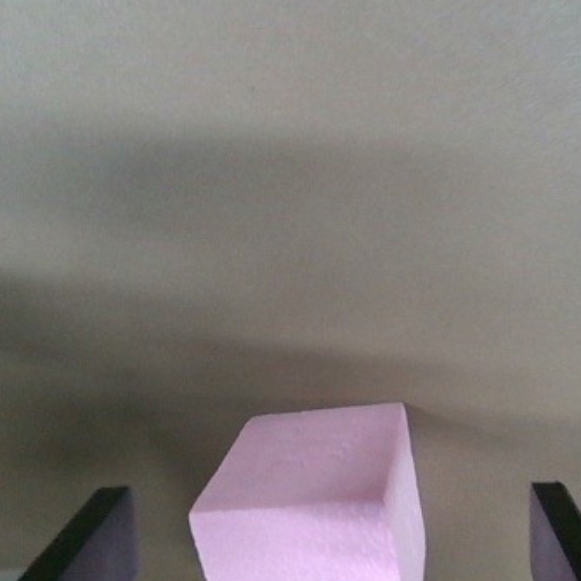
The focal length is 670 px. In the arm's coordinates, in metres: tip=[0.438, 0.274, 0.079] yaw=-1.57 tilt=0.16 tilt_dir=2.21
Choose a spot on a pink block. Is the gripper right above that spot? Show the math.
Pink block: pixel (307, 524)
Spot straight below the gripper: (374, 369)
Error right in the image ≈ -0.010 m
Error up in the image ≈ -0.019 m
Image right, in the arm's axes = (cos(yaw), sin(yaw)) = (cos(-1.57), sin(-1.57)) = (0.001, -1.000)
Image up, in the arm's axes = (-sin(yaw), cos(yaw)) = (1.000, 0.001)
Move = error right * image right + error up * image up = -0.010 * (0.001, -1.000) + (-0.019) * (1.000, 0.001) = (-0.019, 0.010) m
Goal = tip + move = (0.438, 0.274) + (-0.019, 0.010) = (0.419, 0.284) m
Length of the move = sqrt((-0.019)^2 + 0.010^2) = 0.021 m
Lined up (within 0.02 m)? 0.021 >= 0.02, so no
